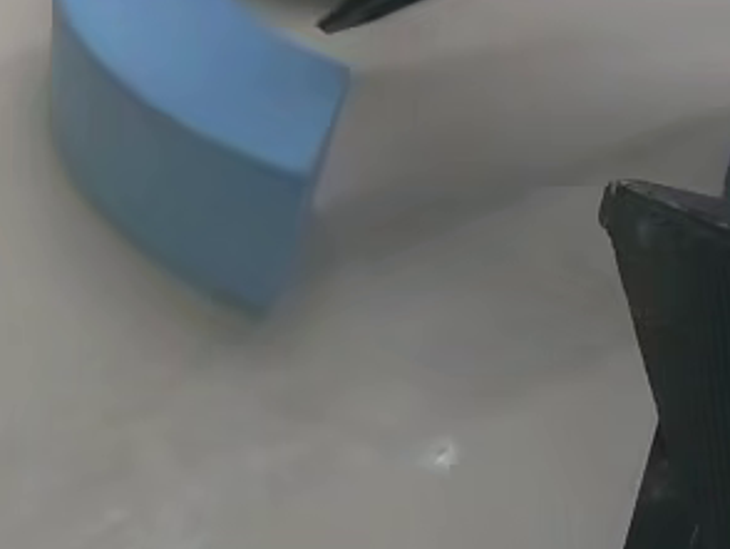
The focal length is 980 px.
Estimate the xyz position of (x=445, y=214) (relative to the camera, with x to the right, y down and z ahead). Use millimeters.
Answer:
(21, -17, 271)

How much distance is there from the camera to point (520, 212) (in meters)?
0.28

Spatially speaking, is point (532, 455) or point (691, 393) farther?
point (532, 455)

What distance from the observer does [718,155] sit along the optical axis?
32.0 cm

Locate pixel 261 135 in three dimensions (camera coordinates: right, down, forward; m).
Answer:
(-0.024, -0.032, 0.222)

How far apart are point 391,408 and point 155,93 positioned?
0.09 metres

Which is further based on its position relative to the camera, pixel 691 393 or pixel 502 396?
pixel 502 396

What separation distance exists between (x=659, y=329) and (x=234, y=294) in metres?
0.15

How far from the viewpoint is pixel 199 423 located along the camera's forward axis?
21.1 centimetres

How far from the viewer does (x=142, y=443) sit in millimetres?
204

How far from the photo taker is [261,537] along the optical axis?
7.77 inches

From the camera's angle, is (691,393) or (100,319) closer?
(691,393)

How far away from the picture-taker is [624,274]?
10.6 cm

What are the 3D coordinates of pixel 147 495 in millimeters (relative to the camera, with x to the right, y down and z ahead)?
(-44, 44, 197)

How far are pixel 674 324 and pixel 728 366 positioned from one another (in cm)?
1.0

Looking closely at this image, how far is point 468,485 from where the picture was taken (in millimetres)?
217

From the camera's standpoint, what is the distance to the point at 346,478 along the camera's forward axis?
0.692 ft

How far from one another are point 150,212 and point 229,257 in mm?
22

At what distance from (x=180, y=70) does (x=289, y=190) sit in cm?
4.3

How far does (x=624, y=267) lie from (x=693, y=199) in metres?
0.01

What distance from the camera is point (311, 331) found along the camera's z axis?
0.23 m
